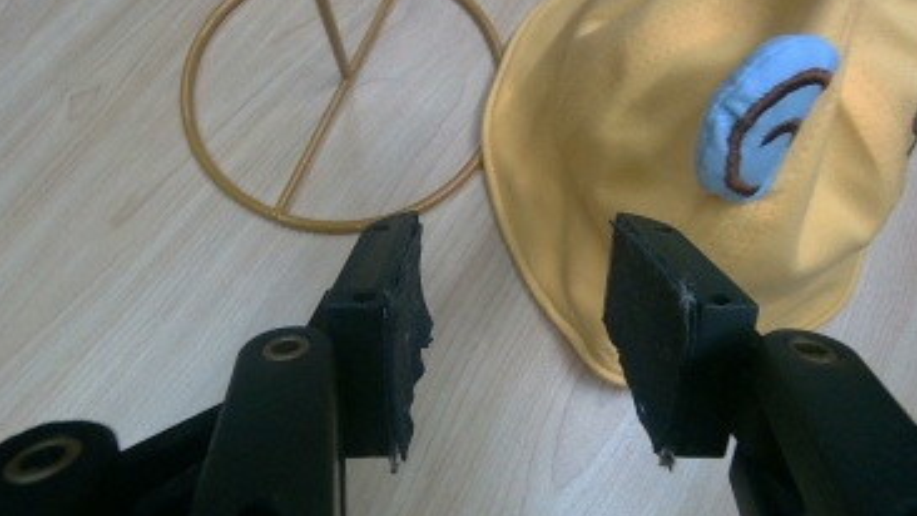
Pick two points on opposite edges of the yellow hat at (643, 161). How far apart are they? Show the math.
True span ~ 15.4 cm
Edges: (487, 161), (905, 161)
Apparent span = 905 - 487 = 418 px
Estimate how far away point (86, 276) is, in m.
0.238
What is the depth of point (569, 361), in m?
0.232
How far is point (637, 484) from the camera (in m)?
0.218
